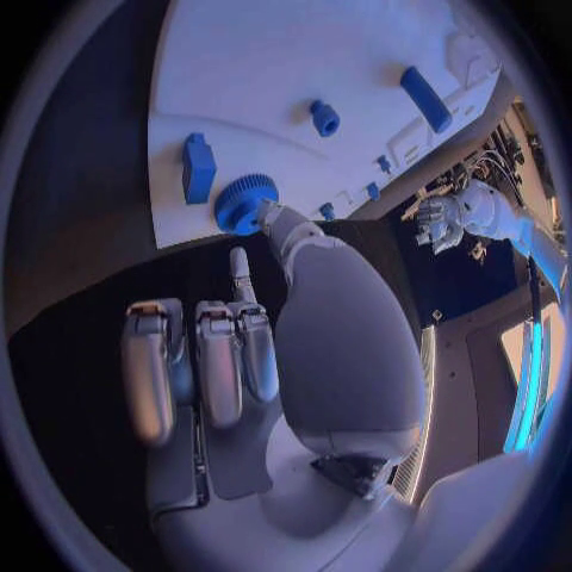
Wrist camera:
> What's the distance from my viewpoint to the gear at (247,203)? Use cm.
12.1 cm
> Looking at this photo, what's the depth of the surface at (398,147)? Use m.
0.139 m
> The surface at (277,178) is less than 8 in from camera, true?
yes
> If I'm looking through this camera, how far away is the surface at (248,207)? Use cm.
12.2 cm
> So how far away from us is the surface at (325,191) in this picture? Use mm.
199 mm
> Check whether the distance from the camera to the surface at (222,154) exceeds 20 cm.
no
